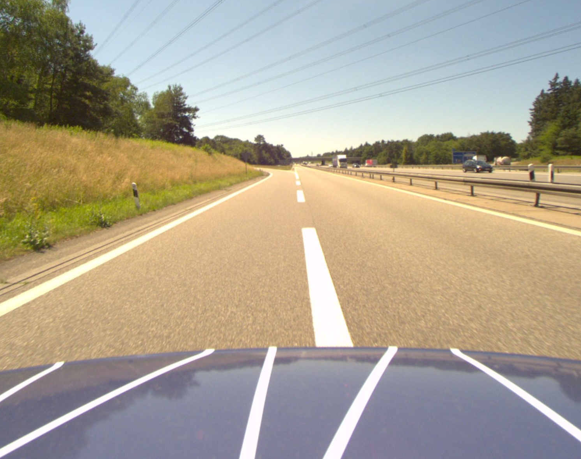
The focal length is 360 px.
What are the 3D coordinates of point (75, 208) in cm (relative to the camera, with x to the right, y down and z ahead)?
(-669, -66, 1070)

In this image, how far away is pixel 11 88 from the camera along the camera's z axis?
19.3 m

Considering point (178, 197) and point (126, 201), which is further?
point (178, 197)

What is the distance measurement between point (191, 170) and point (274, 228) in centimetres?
1921

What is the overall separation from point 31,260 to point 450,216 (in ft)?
33.8

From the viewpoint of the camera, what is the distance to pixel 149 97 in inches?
2031

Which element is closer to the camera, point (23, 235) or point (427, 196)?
point (23, 235)

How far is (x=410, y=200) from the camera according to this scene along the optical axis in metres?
14.7

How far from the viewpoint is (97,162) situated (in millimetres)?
14914

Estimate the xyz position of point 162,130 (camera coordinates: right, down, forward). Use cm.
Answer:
(-2172, -1658, 5674)

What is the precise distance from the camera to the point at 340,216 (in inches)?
435

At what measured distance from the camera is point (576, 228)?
8462mm

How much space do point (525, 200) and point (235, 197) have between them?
1258 cm

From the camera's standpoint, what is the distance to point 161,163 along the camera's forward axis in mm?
23576

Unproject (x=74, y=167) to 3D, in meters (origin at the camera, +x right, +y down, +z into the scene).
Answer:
(-8.64, -2.45, 13.47)

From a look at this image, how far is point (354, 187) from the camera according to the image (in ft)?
75.0

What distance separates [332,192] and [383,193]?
9.58 feet

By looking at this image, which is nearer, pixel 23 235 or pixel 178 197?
pixel 23 235

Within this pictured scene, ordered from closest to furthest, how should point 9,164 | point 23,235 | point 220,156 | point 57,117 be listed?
point 23,235 → point 9,164 → point 57,117 → point 220,156

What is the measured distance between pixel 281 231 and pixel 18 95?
838 inches

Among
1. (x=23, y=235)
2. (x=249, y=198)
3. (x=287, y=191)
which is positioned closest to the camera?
(x=23, y=235)

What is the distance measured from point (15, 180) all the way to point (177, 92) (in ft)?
146

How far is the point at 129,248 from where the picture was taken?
7.40 m
